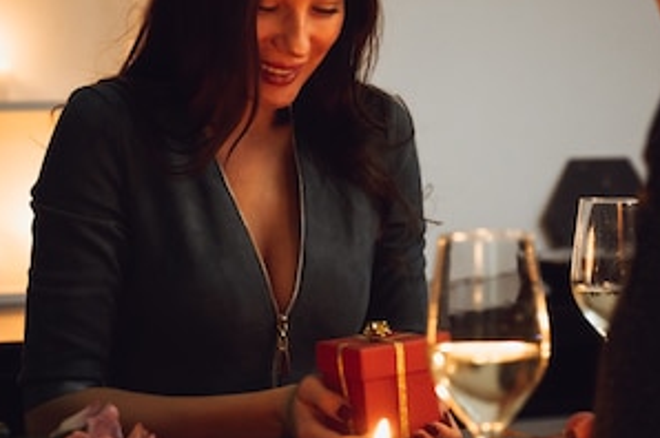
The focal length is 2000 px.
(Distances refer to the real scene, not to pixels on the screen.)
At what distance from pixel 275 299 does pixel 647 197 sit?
1.28 m

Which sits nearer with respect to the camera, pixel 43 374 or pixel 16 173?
pixel 43 374

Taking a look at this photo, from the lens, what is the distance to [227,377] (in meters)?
2.22

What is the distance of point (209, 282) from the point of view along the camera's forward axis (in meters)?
2.21

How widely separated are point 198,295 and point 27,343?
20 centimetres

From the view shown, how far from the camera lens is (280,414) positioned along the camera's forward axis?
1.93m

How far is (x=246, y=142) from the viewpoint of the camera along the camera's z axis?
7.65 feet

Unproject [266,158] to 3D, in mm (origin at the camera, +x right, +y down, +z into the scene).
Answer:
(-74, -71, 2341)

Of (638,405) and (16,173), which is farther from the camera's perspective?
(16,173)

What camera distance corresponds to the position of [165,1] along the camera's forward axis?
2279 mm

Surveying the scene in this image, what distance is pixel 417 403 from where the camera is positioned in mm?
1777

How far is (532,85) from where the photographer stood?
434 cm

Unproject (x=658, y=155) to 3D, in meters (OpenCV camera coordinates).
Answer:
(0.16, -0.03, 1.00)

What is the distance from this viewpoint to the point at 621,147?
4.45m

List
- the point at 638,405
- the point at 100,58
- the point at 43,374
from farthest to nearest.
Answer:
the point at 100,58, the point at 43,374, the point at 638,405

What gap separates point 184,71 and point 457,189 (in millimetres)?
2040

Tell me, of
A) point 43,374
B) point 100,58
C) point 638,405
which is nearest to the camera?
point 638,405

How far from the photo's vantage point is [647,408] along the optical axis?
0.99 meters

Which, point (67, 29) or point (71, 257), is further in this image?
point (67, 29)

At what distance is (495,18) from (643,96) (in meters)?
0.42

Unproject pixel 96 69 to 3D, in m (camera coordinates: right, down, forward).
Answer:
(-0.47, -0.30, 4.01)

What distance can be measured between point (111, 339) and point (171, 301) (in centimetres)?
8

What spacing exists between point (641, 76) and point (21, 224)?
56.1 inches
